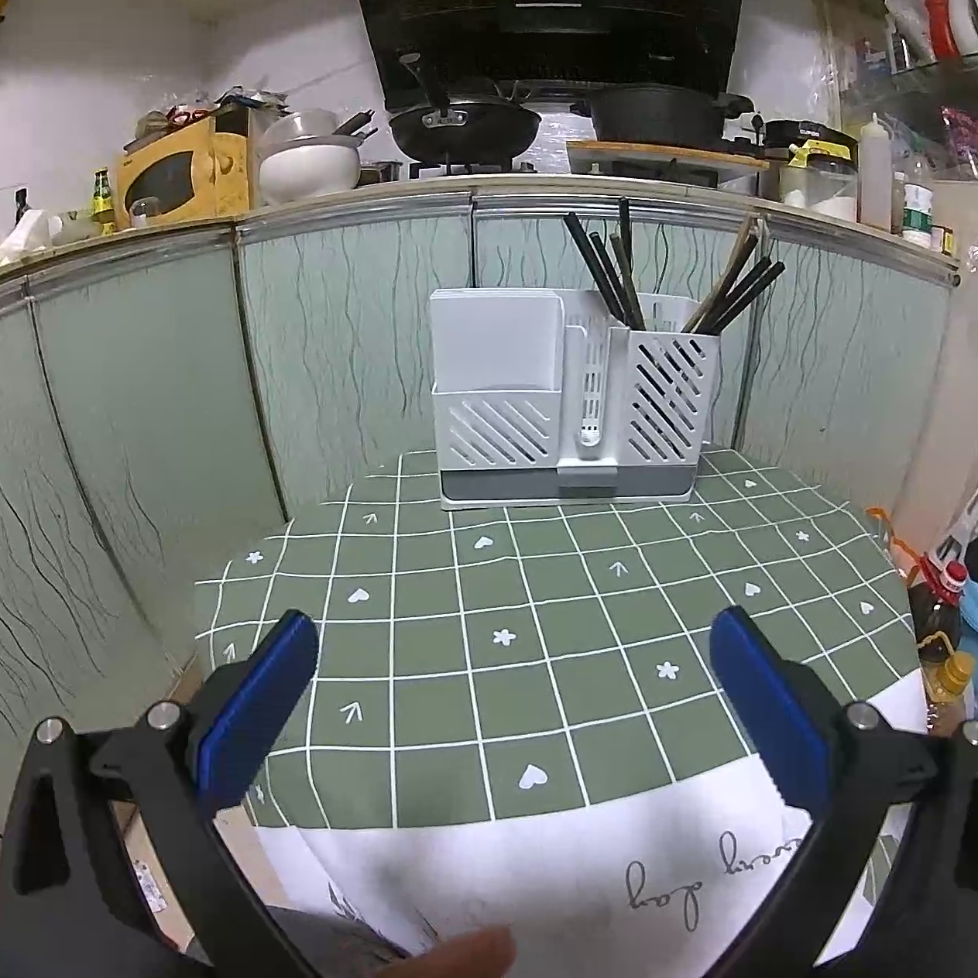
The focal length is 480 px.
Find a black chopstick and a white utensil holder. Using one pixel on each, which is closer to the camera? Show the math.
Black chopstick: pixel (612, 294), depth: about 34.8 cm
White utensil holder: pixel (595, 410), depth: about 39.2 cm
Depths: 34.8 < 39.2
Answer: black chopstick
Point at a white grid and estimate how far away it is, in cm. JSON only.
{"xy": [620, 647], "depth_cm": 28.8}
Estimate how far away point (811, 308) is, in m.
0.62
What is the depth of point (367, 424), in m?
0.84
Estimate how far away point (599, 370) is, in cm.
37.4
